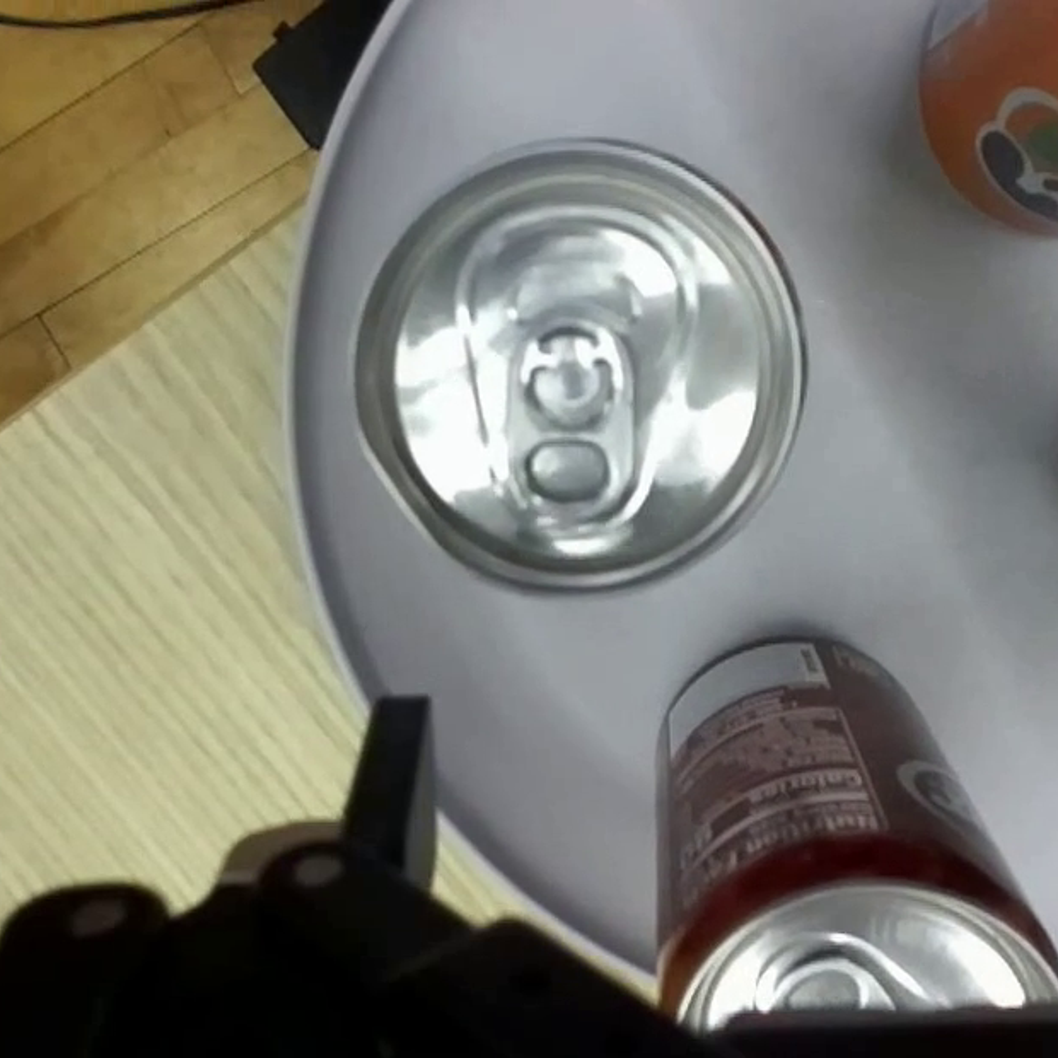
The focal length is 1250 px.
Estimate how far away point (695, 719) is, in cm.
24.0
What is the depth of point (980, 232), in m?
0.240
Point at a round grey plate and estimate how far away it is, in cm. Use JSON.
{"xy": [937, 548], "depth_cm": 25.4}
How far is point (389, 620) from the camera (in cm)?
26.0
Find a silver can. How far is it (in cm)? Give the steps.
Position in the image: (581, 338)
Opposite edges: (411, 509), (753, 224)
Apparent size = sqrt((753 - 411)**2 + (509 - 224)**2) = 445 px
Actual size ~ 5.3 cm
Distance = focal length * actual size / apparent size = 1250 * 5.3 / 445 = 14.9 cm
